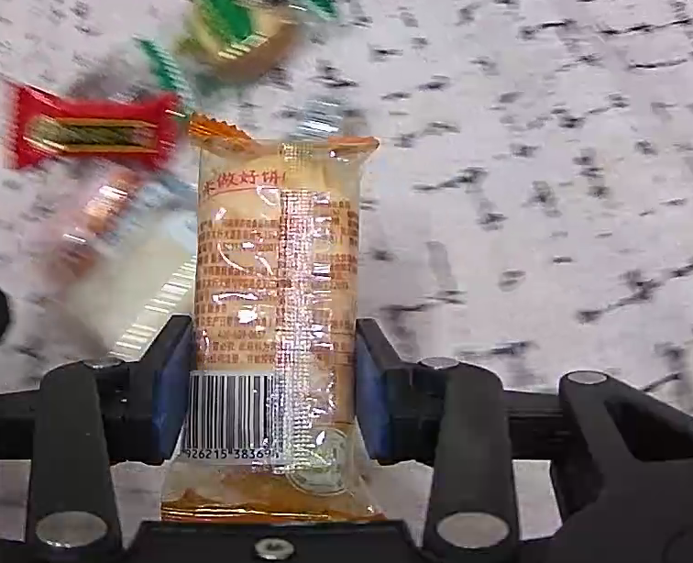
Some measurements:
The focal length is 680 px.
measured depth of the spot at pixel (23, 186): 29.2 centimetres.
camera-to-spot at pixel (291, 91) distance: 27.7 centimetres.
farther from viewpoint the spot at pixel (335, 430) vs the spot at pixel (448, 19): The spot at pixel (448, 19).
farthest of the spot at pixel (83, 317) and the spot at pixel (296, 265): The spot at pixel (83, 317).
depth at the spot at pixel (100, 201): 25.5 centimetres.
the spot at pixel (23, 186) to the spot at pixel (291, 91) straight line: 13.4 centimetres.
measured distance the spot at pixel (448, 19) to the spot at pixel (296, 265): 17.5 centimetres.
